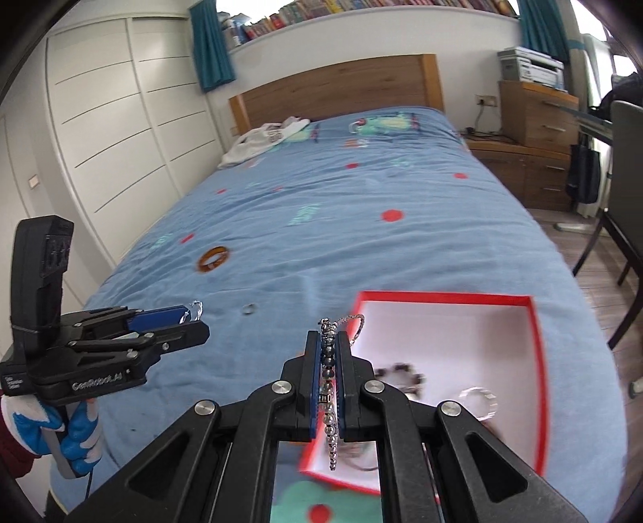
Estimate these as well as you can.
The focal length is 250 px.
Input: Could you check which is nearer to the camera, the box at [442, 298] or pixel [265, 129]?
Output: the box at [442, 298]
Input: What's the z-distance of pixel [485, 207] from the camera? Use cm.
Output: 42.9cm
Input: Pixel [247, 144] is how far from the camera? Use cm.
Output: 137.3cm
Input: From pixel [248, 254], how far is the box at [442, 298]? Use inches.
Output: 14.1in
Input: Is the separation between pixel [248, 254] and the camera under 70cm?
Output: yes
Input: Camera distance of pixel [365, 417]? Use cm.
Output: 6.9cm
